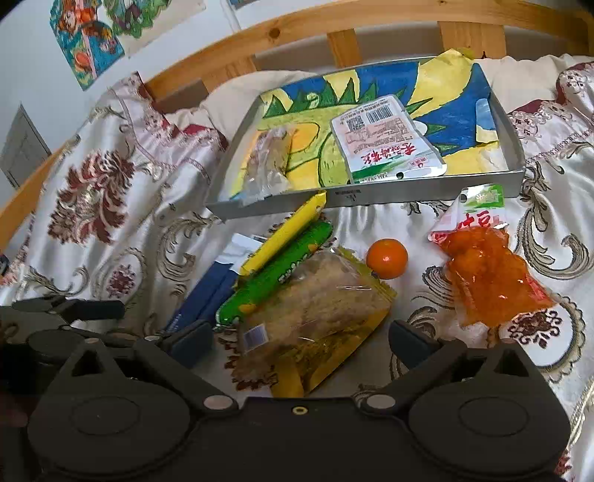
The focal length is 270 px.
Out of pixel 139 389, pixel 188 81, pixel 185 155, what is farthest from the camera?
pixel 188 81

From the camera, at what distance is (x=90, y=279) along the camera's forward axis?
29.6 cm

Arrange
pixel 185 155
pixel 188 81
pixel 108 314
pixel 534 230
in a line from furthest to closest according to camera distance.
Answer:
pixel 188 81 > pixel 185 155 > pixel 108 314 > pixel 534 230

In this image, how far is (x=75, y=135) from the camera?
1.158 feet

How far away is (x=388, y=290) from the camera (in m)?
0.20

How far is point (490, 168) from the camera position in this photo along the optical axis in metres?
0.21

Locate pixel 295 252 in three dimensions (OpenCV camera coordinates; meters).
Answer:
(-0.004, -0.003, 0.236)

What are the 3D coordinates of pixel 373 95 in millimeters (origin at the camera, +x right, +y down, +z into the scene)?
(107, -234, 347)

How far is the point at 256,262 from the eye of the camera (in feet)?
0.71

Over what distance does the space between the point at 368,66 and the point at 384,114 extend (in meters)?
0.12

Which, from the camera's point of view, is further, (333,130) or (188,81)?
(188,81)

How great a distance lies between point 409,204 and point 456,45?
1.102ft

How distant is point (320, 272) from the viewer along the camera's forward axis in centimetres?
21.5

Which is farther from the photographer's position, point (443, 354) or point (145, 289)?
point (145, 289)

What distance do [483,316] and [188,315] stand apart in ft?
0.74

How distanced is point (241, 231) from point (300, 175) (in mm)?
99

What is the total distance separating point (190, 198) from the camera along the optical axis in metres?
0.35

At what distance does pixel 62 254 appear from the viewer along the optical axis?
0.932 ft

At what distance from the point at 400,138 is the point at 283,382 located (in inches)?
10.77

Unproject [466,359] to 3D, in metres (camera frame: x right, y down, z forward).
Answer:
(0.054, 0.034, 0.074)

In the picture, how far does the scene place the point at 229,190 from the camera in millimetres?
368

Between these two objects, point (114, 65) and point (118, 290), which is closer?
point (118, 290)

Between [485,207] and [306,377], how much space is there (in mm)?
195
